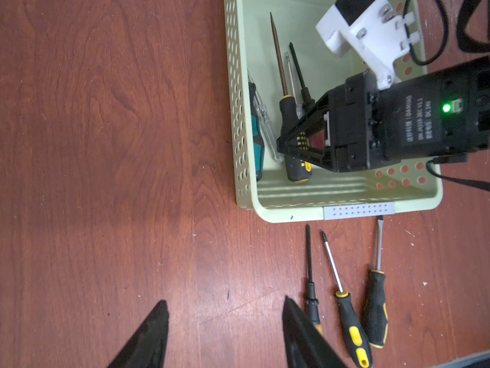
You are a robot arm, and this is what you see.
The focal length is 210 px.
- planar TCP move to the black-and-yellow rubber-handled screwdriver near (353, 332) (mm; positive means right and down): +149, +169
- the pale green perforated plastic bin near (400, 188) depth along approach from the fingertips (mm): 153
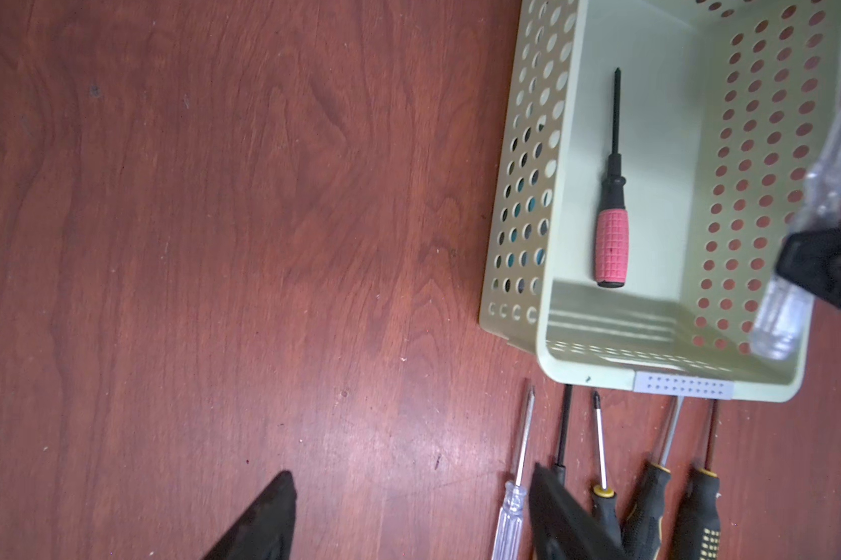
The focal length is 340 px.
- planar TCP move to the black-and-yellow screwdriver near (693, 553) (mm; count right and down as positive): +234, +233
- the pale green perforated plastic bin near (727, 51) depth along approach from the fingertips (mm): 278
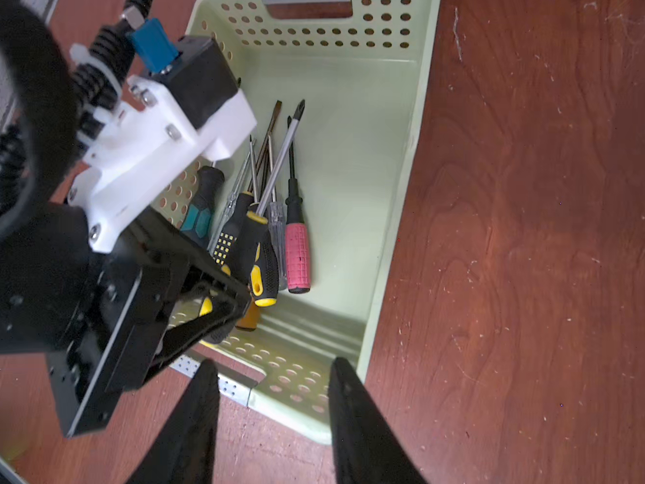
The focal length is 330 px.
- planar TCP move to the pale green bin near (354, 65) (mm; positive means right and down): +71, -50
- the screwdriver near (296, 230) depth along approach from the fingertips (mm): 182
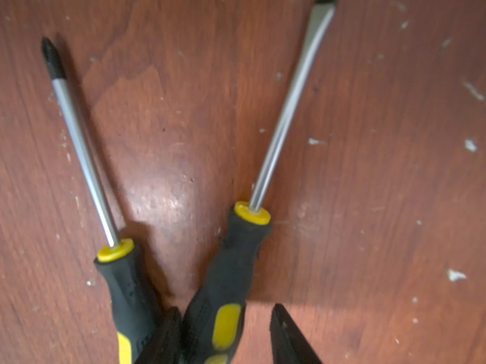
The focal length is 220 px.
- planar TCP move to the black-and-yellow screwdriver handle near (137, 315) (mm; count right and down as positive): -41, -1
